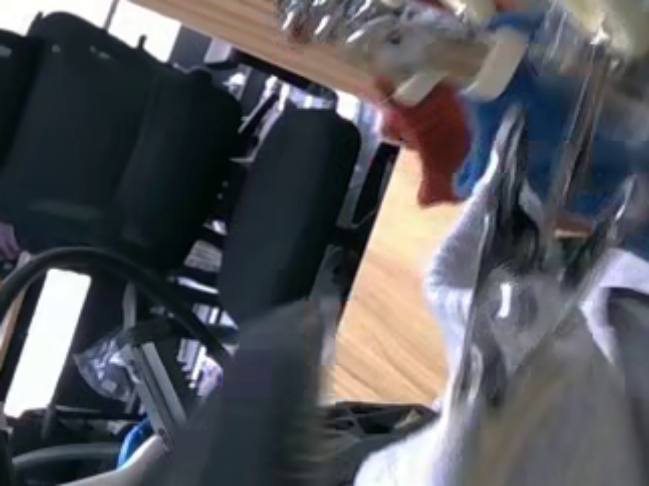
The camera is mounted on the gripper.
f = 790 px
Q1. If I'm looking through this camera, how far away is point (189, 446)?
A1. 7.6cm.

Q2. Do you think point (539, 438) or point (220, 450) is closer to the camera?
A2. Point (220, 450).

Q3. point (392, 223) further than 60cm from cam
Answer yes or no.
A3. Yes.

Q4. If I'm looking through this camera, how far away is point (410, 248)?
A4. 67.6cm.

